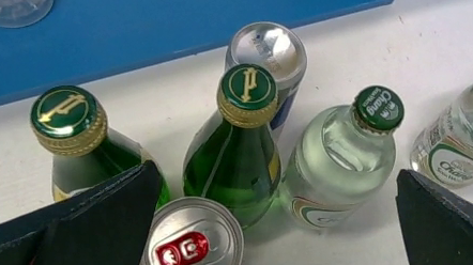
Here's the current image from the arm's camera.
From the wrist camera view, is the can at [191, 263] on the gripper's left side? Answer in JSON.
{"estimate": true}
